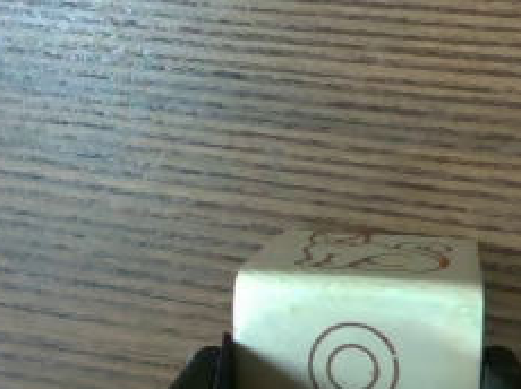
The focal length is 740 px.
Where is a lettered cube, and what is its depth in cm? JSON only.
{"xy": [359, 301], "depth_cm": 8.7}
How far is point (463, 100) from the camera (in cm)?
11.5
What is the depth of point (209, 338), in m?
0.121
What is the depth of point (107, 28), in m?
0.122
